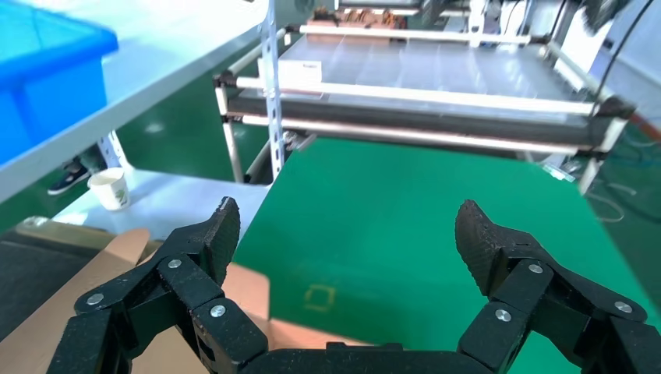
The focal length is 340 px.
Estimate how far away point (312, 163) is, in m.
0.699
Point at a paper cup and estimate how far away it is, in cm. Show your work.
Location: (106, 183)
Edges: (103, 169), (113, 210)
Size in pixels = √((113 - 103)² + (210 - 169)²) = 42 px
Physical size ≈ 9.4 cm
Depth = focal length × physical size / size in pixels = 340 × 9.4 / 42 = 76.1 cm
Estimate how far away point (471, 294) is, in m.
0.459
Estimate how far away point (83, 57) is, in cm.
23.5
